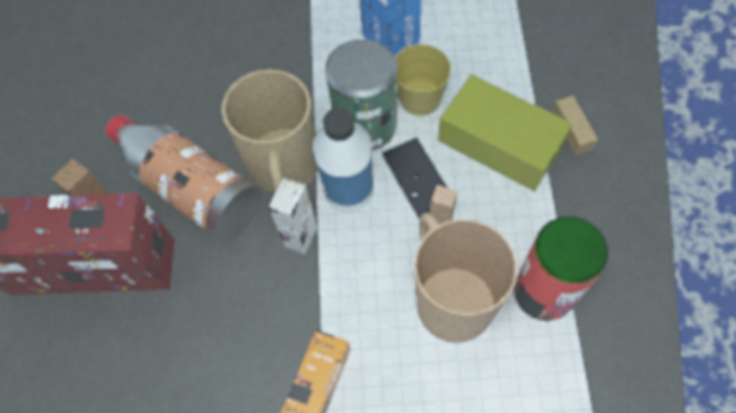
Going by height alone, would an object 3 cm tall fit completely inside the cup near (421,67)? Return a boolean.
True
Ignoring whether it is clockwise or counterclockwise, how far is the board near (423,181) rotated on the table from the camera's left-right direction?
Approx. 64 deg.
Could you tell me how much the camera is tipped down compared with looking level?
Approx. 63 deg.
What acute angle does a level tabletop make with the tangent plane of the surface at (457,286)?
Approx. 0 deg.
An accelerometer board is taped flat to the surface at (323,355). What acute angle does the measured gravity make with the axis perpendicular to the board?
Approx. 0 deg.
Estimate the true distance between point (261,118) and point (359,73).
Approx. 14 cm.
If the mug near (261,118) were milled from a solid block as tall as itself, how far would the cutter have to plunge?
Approx. 10 cm.
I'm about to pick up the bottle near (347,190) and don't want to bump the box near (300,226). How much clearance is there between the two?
Approx. 3 cm.
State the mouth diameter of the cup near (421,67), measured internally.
Approx. 6 cm.
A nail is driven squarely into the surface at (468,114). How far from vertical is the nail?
Approx. 0 deg.
